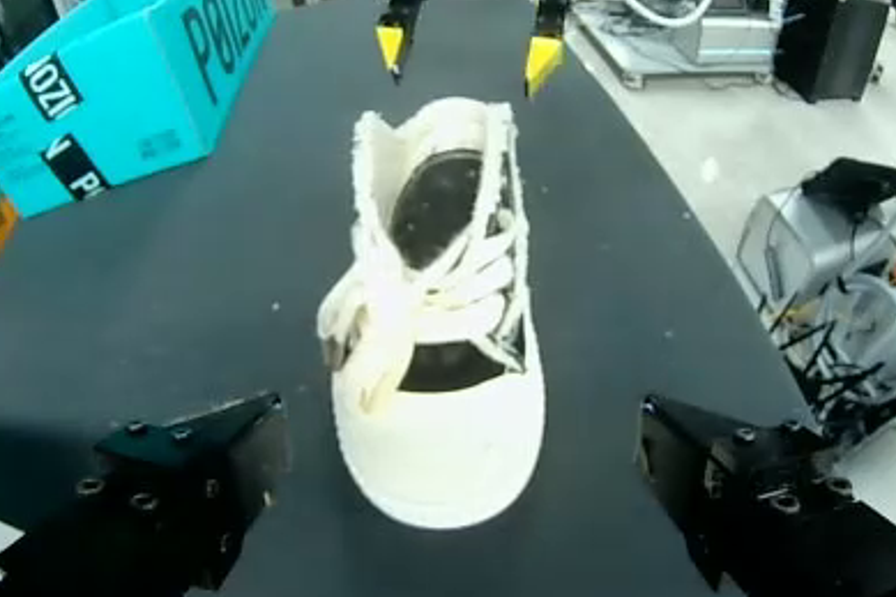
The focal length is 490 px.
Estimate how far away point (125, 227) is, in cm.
35.5
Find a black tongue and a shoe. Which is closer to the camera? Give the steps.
Black tongue: at (434, 208), depth ≈ 21.9 cm
Shoe: at (424, 323), depth ≈ 18.5 cm
Depths: 18.5 < 21.9
Closer: shoe
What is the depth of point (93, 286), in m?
0.308
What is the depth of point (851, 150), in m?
1.513
